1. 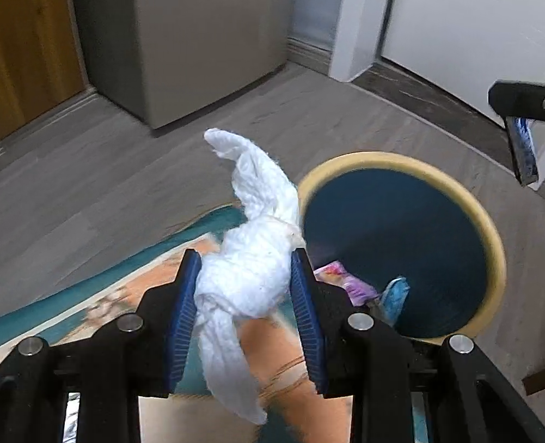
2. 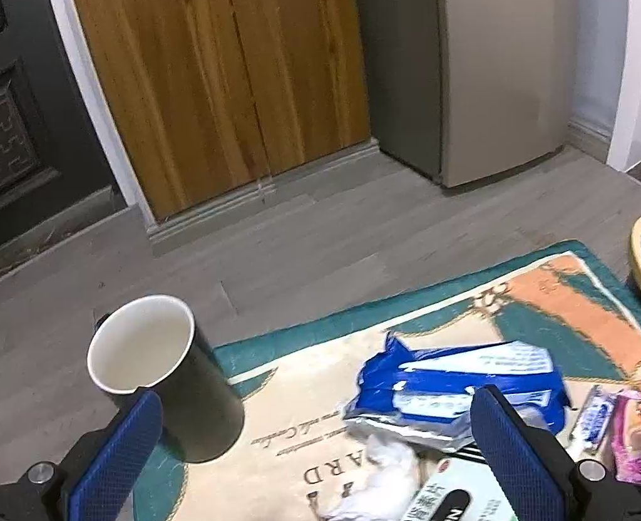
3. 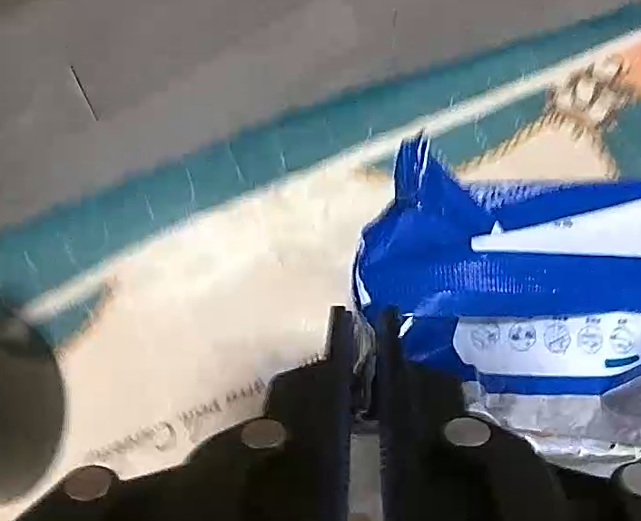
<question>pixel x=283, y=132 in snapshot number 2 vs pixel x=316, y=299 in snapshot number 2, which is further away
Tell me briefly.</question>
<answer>Pixel x=283, y=132 in snapshot number 2 lies farther out.</answer>
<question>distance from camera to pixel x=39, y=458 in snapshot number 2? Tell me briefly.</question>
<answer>Roughly 49.7 centimeters from the viewpoint.</answer>
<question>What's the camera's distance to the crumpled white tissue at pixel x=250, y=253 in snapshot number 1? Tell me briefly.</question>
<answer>About 12.7 centimeters from the camera.</answer>
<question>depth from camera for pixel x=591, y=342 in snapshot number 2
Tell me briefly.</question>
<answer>Its depth is about 29.2 centimeters.</answer>
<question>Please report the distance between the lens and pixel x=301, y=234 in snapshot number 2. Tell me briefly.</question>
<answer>It's roughly 86.7 centimeters from the lens.</answer>
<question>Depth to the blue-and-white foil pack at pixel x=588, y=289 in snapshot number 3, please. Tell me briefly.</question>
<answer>13.3 centimeters from the camera.</answer>
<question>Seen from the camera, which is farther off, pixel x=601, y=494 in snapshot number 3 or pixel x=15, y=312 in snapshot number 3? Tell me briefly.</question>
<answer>Pixel x=15, y=312 in snapshot number 3, I'd say.</answer>
